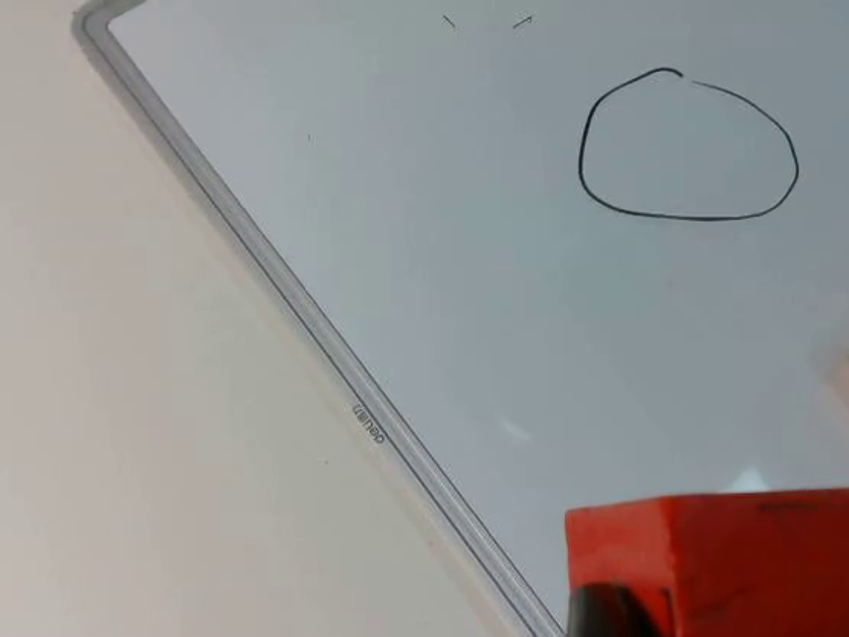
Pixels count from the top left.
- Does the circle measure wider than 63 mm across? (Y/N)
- Y
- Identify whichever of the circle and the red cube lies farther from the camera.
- Ranking the circle and the red cube by depth, the farther comes out as the circle.
